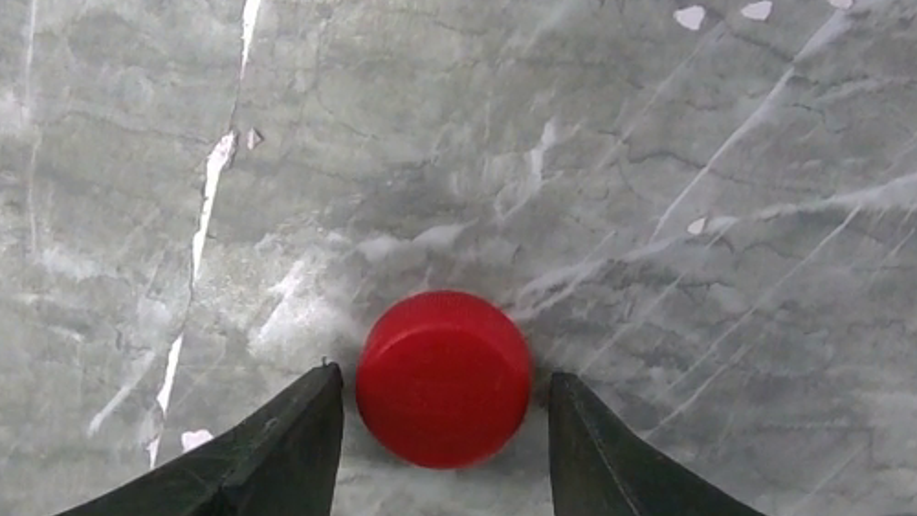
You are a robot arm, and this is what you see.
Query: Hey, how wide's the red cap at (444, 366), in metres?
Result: 0.031 m
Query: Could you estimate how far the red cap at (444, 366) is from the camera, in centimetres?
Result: 13.9 cm
